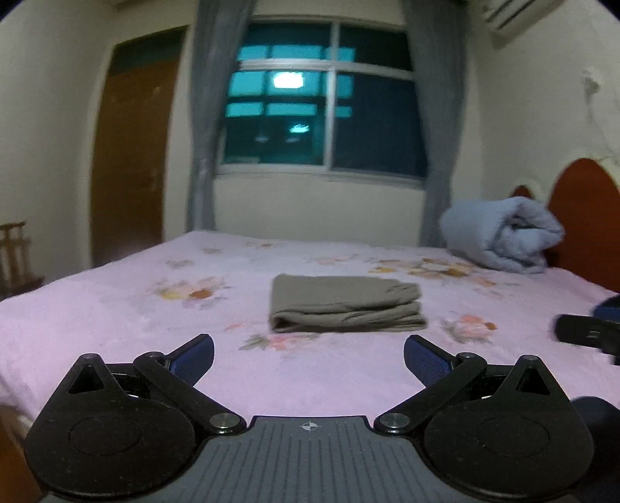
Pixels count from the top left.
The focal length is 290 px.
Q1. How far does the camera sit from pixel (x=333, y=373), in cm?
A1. 35.5

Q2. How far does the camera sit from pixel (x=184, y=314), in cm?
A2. 51.6

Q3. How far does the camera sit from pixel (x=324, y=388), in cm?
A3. 32.5

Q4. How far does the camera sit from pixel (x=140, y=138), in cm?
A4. 186.2

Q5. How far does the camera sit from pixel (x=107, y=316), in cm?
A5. 45.1

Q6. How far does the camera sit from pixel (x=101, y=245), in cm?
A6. 203.6

